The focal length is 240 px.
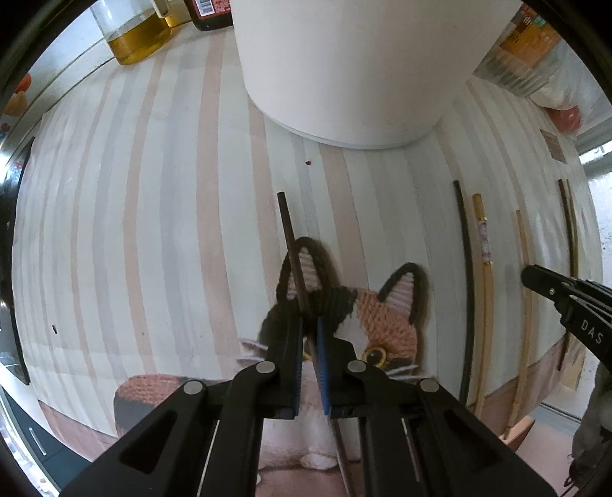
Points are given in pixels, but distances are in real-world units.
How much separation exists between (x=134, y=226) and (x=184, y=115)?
3.62 inches

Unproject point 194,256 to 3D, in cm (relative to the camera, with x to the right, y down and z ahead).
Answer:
(-6.9, -0.3, 13.0)

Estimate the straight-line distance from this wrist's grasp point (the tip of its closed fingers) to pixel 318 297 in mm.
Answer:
15

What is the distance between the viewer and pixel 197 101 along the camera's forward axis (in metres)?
0.138

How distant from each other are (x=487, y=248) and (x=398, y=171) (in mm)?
89

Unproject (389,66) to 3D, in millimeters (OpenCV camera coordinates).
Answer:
(33, -79, 68)

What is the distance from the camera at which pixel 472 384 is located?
5.24 inches

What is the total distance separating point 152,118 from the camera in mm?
135

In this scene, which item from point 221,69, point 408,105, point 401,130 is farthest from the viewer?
point 221,69

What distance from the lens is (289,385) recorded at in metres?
0.072

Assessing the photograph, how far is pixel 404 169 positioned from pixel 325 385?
13.8cm

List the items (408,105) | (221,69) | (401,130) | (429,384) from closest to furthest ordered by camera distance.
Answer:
(429,384) → (408,105) → (401,130) → (221,69)

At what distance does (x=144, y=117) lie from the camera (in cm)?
13.5

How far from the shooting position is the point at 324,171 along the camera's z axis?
13.8 cm

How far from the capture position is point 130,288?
0.414 ft

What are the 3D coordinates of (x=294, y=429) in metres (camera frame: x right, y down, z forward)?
(-0.009, 0.109, 0.124)

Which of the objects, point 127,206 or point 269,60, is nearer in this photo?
point 269,60

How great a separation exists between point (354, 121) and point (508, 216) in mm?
155

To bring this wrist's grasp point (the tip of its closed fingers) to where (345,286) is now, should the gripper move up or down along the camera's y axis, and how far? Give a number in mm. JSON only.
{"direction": "up", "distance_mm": 20}

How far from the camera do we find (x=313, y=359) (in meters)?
0.122

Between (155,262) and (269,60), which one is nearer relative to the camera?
(269,60)

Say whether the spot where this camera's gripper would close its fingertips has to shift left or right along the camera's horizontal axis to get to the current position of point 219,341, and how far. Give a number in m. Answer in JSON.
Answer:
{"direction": "left", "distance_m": 0.053}

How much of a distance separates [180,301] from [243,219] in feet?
0.210

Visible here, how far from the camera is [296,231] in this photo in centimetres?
13.4

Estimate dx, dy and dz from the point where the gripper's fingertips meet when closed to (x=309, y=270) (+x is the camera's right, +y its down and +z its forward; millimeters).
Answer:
(0, -29, 3)

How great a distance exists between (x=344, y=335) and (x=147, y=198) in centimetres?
15.8

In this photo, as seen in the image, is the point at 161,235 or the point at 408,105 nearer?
the point at 408,105
